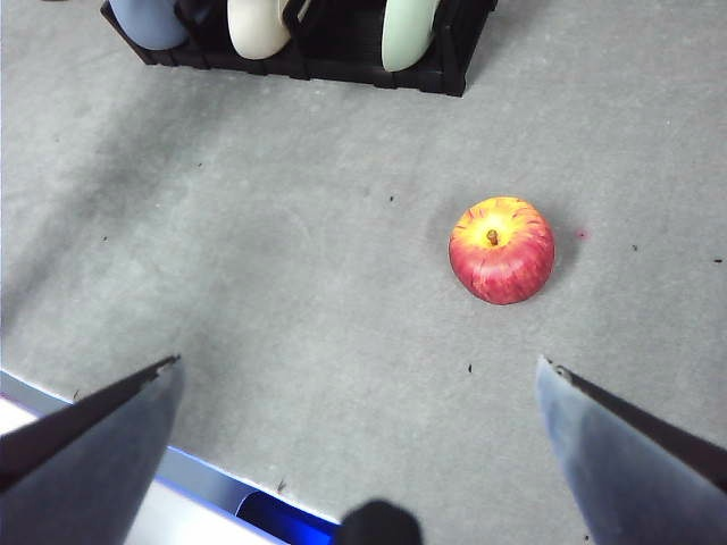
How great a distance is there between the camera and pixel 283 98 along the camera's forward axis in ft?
1.765

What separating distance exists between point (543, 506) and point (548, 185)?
0.780 feet

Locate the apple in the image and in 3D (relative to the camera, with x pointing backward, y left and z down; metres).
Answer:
[501,250], at (-0.336, -0.085, -0.014)

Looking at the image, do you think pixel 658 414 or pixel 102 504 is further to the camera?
pixel 658 414

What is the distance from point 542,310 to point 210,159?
361mm

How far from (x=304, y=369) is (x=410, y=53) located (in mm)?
271

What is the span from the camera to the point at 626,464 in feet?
0.322

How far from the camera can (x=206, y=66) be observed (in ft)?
1.923

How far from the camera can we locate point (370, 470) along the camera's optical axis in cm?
36.4

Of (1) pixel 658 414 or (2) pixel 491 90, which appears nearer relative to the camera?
(1) pixel 658 414

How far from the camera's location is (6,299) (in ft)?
1.744

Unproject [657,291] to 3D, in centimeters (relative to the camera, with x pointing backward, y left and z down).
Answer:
(-35.9, -19.8, 1.4)

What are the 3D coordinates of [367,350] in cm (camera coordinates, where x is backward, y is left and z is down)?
(-40.0, 0.4, 6.2)

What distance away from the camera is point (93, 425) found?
0.090 m

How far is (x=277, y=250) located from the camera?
461 millimetres

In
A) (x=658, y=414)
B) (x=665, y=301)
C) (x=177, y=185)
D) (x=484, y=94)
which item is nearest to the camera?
(x=658, y=414)

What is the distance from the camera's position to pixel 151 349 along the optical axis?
0.455 m

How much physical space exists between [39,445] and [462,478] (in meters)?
0.308
